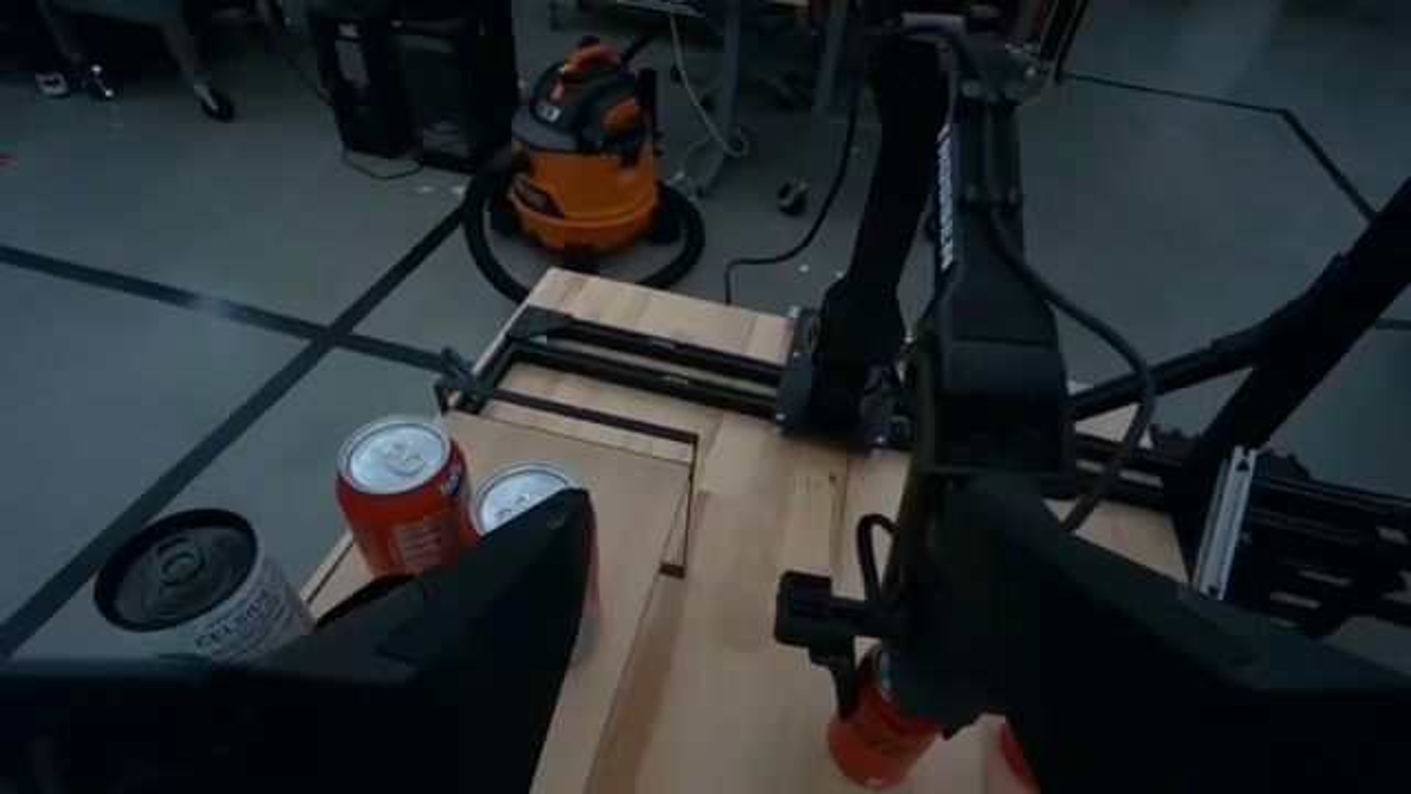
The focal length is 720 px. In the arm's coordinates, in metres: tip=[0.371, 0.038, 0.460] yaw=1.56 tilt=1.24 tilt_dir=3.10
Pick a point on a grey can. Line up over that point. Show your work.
Grey can: at (199, 594)
Spot straight below the gripper: below the image
Error right in the image ~ -0.191 m
Error up in the image ~ 0.089 m
Image right, in the arm's axes = (cos(yaw), sin(yaw)) = (cos(1.56), sin(1.56)) = (0.011, 1.000)
Image up, in the arm's axes = (-sin(yaw), cos(yaw)) = (-1.000, 0.011)
Move = error right * image right + error up * image up = -0.191 * (0.011, 1.000) + 0.089 * (-1.000, 0.011) = (-0.091, -0.190) m
New position = tip + move = (0.371, 0.038) + (-0.091, -0.190) = (0.280, -0.152) m
Distance to move = sqrt((-0.091)**2 + (-0.190)**2) = 0.211 m
Lined up before the move (within 0.02 m)? 0.211 >= 0.02, so no
